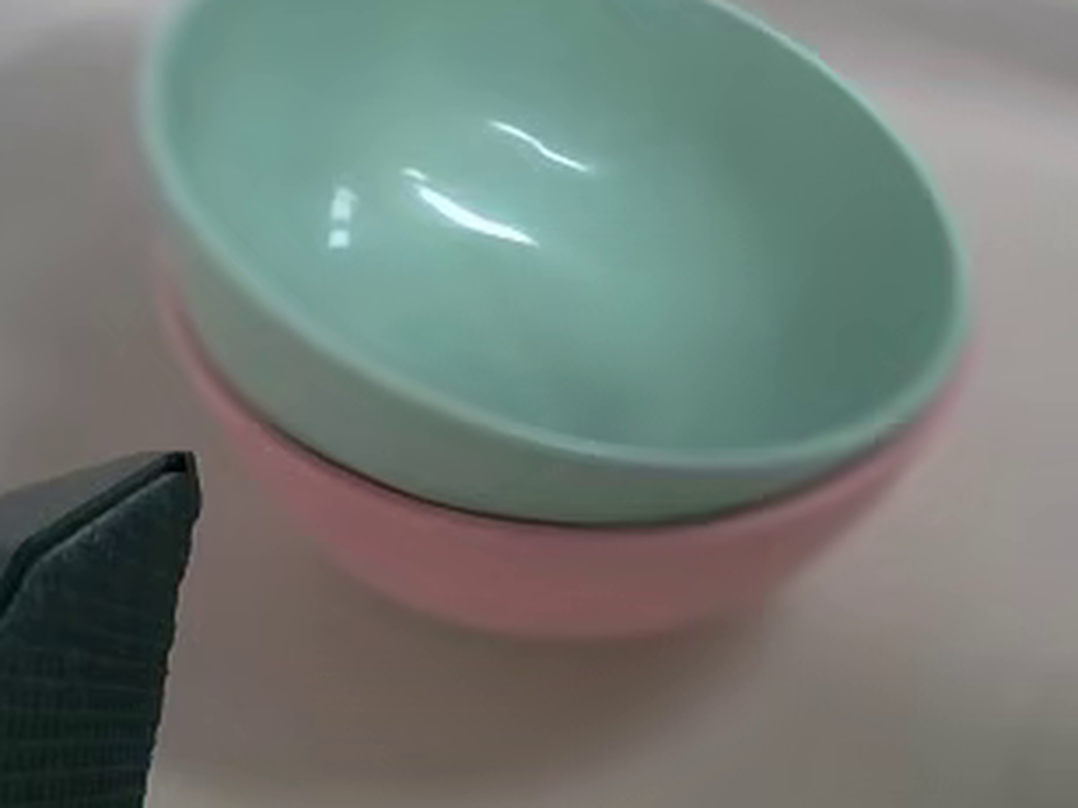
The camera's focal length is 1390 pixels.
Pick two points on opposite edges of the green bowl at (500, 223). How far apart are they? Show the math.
Physical span ≈ 12.3 cm
Endpoints: (157, 178), (965, 286)
Apparent span = √((965 - 157)² + (286 - 178)²) = 815 px
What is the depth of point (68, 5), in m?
0.37
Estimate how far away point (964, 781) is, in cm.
21.2
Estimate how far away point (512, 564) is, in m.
0.19
